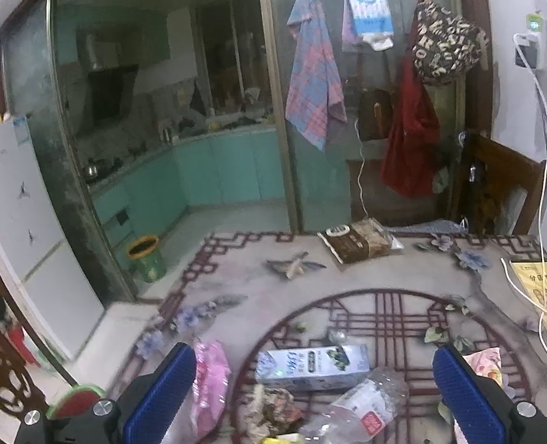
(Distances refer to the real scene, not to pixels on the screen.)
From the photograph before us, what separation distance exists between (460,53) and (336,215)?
0.855 m

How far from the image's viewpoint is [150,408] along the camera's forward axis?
71 mm

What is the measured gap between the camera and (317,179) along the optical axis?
3.953ft

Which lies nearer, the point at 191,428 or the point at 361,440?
the point at 361,440

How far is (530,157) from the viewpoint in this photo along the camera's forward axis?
0.558m

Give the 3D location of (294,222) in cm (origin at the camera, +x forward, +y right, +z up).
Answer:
(127.4, 9.0, -0.3)

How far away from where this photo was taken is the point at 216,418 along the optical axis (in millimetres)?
323

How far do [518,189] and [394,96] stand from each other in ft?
1.671

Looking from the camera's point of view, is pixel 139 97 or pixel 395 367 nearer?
pixel 395 367

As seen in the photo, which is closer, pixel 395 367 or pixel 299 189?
pixel 395 367

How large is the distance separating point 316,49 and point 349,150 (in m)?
0.404

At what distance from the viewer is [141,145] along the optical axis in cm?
274.9

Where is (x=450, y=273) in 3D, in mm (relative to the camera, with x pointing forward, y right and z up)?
(499, 349, -93)

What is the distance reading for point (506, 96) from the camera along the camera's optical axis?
25.55 inches

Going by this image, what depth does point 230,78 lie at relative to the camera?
2912mm

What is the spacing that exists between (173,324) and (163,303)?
0.252ft

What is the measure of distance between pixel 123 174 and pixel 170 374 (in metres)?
2.326

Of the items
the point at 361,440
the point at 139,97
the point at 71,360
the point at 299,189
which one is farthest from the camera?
the point at 139,97

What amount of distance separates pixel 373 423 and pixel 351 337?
0.589 ft

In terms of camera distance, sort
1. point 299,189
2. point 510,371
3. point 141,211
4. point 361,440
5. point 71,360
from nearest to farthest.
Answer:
point 361,440 → point 510,371 → point 299,189 → point 71,360 → point 141,211

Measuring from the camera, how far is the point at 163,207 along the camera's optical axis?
2.617 metres

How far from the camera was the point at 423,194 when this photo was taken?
1043 millimetres

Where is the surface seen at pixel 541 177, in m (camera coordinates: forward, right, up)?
(0.472, 0.618, 0.138)
